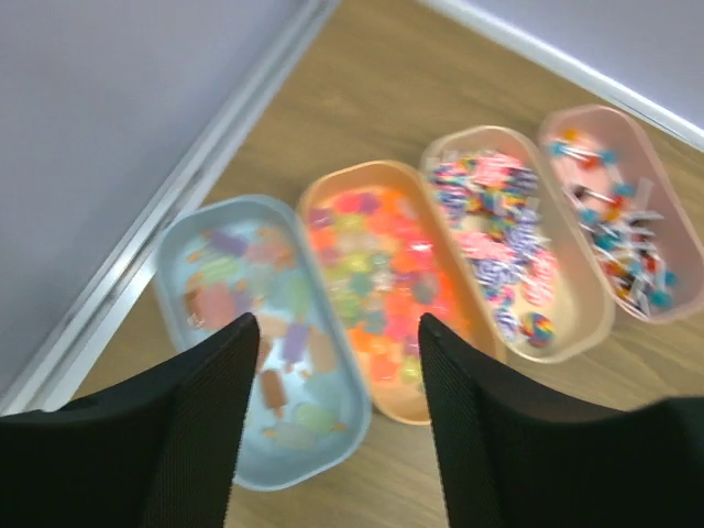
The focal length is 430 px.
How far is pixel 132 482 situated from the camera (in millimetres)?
67

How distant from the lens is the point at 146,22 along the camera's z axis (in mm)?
262

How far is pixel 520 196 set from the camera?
0.367m

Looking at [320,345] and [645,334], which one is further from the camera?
[645,334]

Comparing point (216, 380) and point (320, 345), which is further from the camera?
point (320, 345)

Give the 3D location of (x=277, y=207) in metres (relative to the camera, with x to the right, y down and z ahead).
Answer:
(-0.059, -0.047, 0.330)

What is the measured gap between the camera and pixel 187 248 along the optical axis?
0.327 m

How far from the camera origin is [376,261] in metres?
0.339

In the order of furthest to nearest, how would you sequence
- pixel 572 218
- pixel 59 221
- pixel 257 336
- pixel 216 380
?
pixel 572 218 > pixel 59 221 > pixel 257 336 > pixel 216 380

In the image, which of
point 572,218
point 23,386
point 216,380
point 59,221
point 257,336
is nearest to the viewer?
point 216,380

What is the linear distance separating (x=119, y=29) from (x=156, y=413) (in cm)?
25.6

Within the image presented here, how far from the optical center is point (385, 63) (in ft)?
1.345

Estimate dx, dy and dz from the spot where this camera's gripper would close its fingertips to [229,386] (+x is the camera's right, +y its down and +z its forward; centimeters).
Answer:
(-2.8, 1.3, -3.3)

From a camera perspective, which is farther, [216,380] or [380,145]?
[380,145]

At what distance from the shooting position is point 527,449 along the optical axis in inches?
2.37

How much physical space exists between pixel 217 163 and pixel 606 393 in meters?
0.379

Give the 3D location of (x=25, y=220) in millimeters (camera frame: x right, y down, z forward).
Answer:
(-194, -29, 251)

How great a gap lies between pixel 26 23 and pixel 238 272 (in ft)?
0.610

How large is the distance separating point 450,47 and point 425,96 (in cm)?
6.9

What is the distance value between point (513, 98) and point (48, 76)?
15.06 inches

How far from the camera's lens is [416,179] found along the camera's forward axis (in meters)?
0.335

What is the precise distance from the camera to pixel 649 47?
0.408 metres

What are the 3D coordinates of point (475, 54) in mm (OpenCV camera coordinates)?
(122, -217, 432)

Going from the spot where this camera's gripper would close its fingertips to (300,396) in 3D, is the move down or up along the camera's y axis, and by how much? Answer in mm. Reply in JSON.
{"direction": "down", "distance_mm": 74}

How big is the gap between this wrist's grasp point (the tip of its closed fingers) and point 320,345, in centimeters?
17.7

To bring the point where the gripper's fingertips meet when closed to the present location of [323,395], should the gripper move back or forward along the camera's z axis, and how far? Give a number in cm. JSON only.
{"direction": "forward", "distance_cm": 16.4}

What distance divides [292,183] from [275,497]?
0.782 ft
